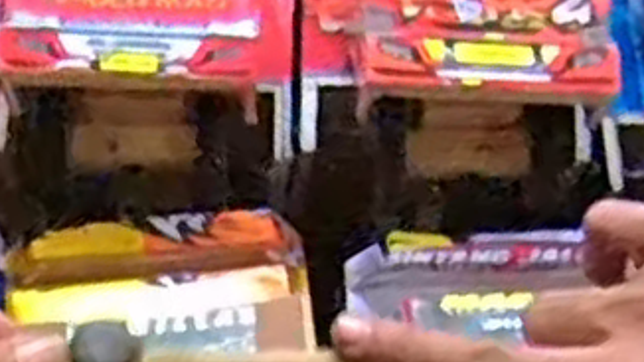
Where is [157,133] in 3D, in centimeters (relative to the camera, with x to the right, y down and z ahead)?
(-6.7, -1.9, 52.6)

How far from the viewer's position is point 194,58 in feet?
1.612

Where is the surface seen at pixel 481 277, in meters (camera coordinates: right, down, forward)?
(0.064, 0.039, 0.530)

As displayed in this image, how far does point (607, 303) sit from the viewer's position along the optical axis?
1.310ft

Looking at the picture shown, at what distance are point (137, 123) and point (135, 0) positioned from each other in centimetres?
5.0

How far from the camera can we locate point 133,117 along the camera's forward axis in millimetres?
523

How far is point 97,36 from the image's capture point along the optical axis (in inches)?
19.48

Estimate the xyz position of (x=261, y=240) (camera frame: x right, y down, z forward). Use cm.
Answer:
(-2.4, 2.4, 52.7)

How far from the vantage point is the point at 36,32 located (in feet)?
1.616

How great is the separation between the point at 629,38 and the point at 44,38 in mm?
262

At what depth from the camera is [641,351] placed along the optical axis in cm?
38.1

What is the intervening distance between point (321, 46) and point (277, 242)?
114mm

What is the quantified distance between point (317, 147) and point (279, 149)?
0.017m

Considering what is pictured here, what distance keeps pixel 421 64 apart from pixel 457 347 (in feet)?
0.455

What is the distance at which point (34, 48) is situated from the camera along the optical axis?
48.8cm

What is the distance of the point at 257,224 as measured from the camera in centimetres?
52.9

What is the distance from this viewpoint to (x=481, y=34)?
511mm

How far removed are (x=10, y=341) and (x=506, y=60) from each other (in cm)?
21.5
